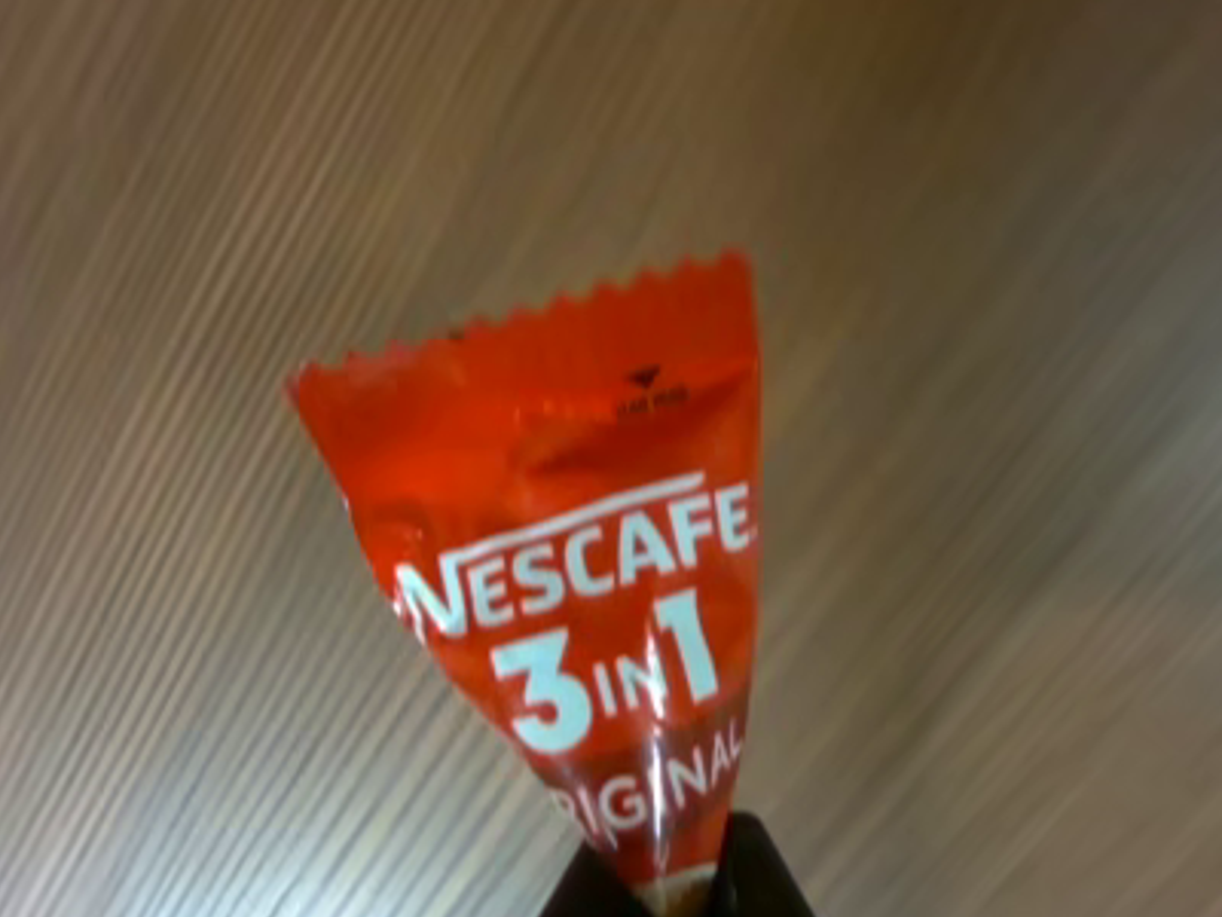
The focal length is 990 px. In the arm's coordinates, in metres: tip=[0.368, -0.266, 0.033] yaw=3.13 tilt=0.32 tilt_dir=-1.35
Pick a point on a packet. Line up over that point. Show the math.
Packet: at (539, 447)
Spot straight below the gripper: (705, 713)
Offset right in the image ≈ -0.008 m
Offset up in the image ≈ 0.041 m
Image right, in the arm's axes = (cos(yaw), sin(yaw)) = (cos(3.13), sin(3.13)) = (-1.000, 0.012)
Image up, in the arm's axes = (-sin(yaw), cos(yaw)) = (-0.012, -1.000)
Move = offset right × image right + offset up × image up = -0.008 × (-1.000, 0.012) + 0.041 × (-0.012, -1.000) = (0.008, -0.041) m
Goal = tip + move = (0.368, -0.266) + (0.008, -0.041) = (0.376, -0.307) m
Distance to move = √(0.008² + (-0.041)²) = 0.042 m
Lined up already (within 0.02 m)? 0.042 ≥ 0.02, so no
